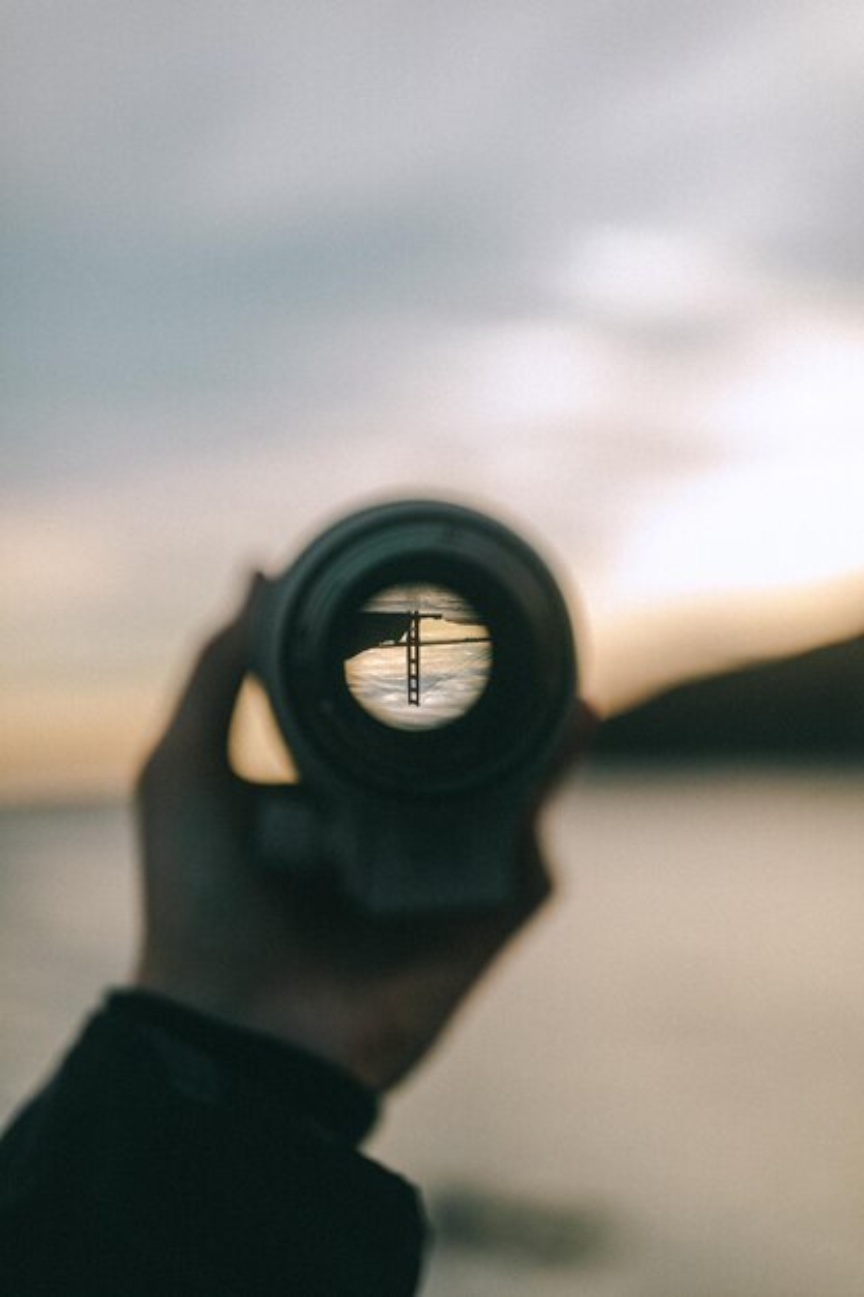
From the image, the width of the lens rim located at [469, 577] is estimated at 78 millimeters.
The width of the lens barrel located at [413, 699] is 79 millimeters.
